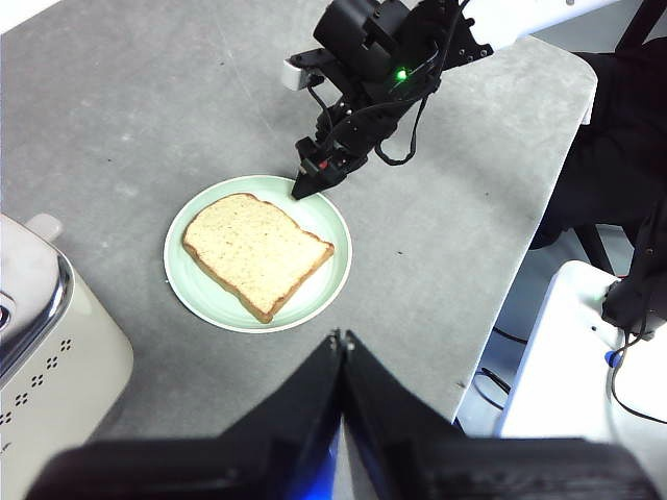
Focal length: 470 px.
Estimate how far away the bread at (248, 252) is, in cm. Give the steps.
True span ≈ 10.9 cm
Opposite edges: (220, 284), (284, 212)
Apparent span = √((284 − 220)² + (284 − 212)²) = 96 px
Depth = focal length × true span / apparent span = 470 × 10.9 / 96 = 53.4 cm
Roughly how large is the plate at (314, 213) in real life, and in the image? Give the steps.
True span ≈ 20.1 cm
Opposite edges: (164, 254), (351, 254)
Apparent span = 351 − 164 = 187 px
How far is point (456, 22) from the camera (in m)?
0.364
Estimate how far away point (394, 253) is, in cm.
55.2
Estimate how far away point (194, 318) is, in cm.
48.8
